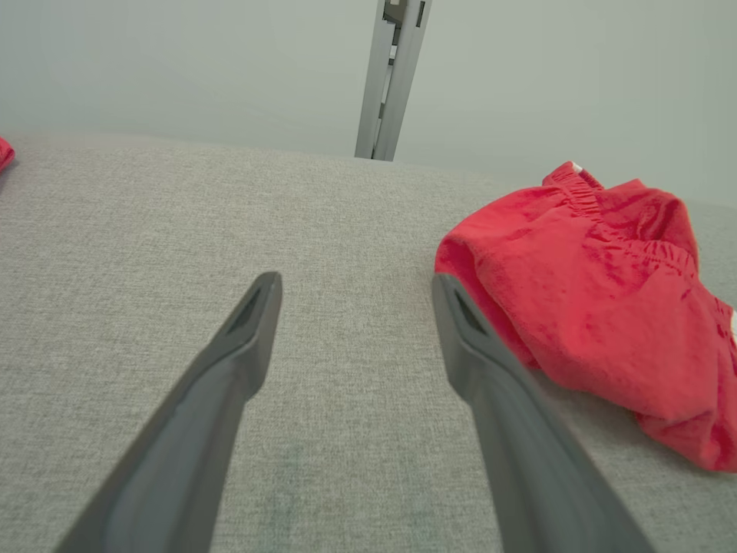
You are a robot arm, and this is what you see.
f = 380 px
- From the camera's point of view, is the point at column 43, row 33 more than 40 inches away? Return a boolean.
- False
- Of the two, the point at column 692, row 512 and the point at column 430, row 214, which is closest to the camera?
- Between the point at column 692, row 512 and the point at column 430, row 214, the one closer to the camera is the point at column 692, row 512.
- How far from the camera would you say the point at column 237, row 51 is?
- The camera is separated from the point at column 237, row 51 by 21.3 inches.
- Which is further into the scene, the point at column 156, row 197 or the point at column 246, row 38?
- Of the point at column 156, row 197 and the point at column 246, row 38, the camera is farther from the point at column 246, row 38.
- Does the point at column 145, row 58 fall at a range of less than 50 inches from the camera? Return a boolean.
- True
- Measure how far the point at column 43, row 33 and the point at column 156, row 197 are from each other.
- The 3D distance between the point at column 43, row 33 and the point at column 156, row 197 comes to 19.0 inches.
